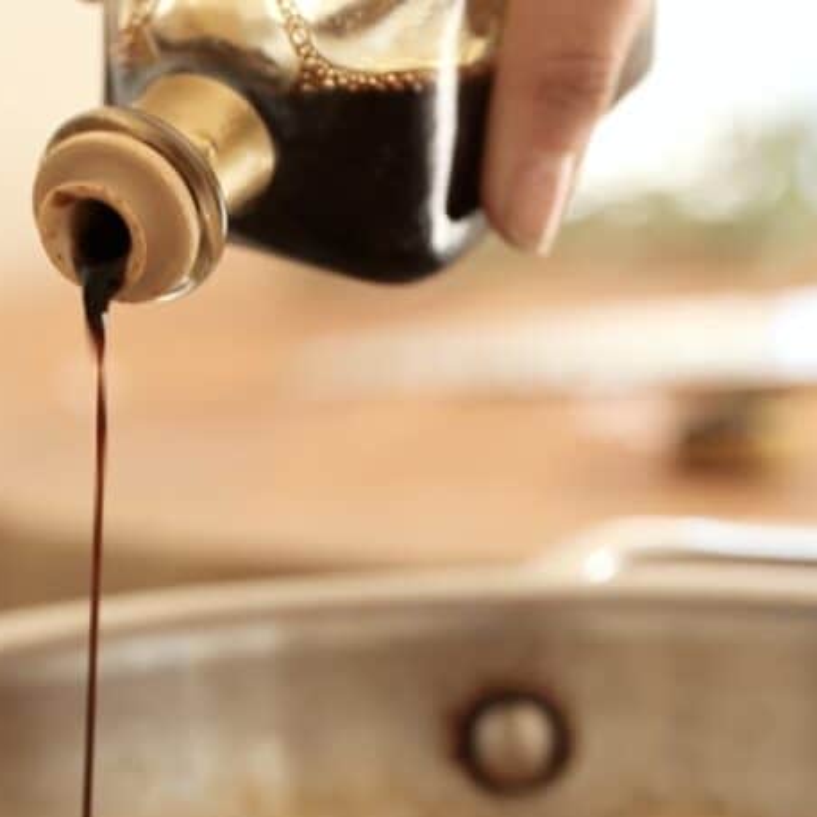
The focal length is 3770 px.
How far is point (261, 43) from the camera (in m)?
0.611
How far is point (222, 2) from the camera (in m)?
0.609
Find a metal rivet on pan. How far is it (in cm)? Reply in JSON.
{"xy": [513, 741], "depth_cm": 70.4}
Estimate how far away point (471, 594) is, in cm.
70.6
